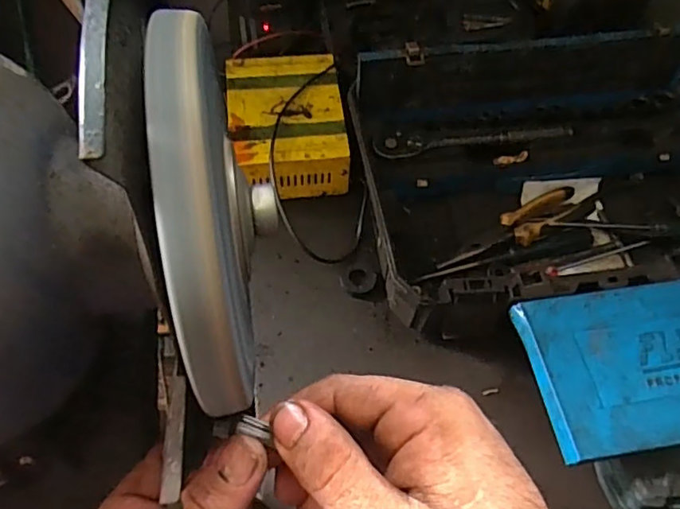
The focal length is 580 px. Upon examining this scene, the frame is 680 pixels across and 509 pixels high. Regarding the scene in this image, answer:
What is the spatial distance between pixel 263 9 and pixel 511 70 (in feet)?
1.116

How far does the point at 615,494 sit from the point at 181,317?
0.516 meters

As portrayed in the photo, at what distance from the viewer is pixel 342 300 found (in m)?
0.641

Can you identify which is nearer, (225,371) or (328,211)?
(225,371)

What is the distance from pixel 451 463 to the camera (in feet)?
0.595

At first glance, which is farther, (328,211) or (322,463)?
(328,211)

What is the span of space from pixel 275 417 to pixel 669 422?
1.428ft

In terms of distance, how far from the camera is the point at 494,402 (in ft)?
1.964

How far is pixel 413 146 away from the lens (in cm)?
69.1

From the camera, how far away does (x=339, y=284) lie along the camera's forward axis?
0.649 meters

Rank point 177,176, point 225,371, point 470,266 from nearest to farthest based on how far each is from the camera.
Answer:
point 177,176
point 225,371
point 470,266

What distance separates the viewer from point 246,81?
71.5 centimetres

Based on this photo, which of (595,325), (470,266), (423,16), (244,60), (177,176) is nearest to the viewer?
(177,176)

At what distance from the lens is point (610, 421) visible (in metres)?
0.494

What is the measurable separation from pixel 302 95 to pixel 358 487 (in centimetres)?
58.2

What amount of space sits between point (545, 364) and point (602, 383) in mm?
50

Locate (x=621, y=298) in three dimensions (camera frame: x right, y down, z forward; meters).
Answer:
(0.274, 0.043, 0.564)

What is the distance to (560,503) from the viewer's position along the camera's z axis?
55.7 cm

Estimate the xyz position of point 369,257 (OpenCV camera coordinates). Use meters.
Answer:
(0.034, 0.003, 0.661)

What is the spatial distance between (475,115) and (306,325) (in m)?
0.338

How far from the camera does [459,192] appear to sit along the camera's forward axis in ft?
2.322

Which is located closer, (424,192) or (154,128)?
(154,128)

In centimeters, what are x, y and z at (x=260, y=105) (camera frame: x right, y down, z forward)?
(-9.5, -17.9, 69.4)
